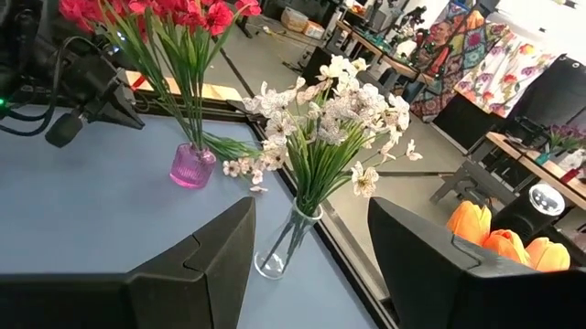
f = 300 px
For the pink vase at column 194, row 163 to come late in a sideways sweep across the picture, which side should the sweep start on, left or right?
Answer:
Right
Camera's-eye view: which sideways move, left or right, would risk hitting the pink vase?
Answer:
Left
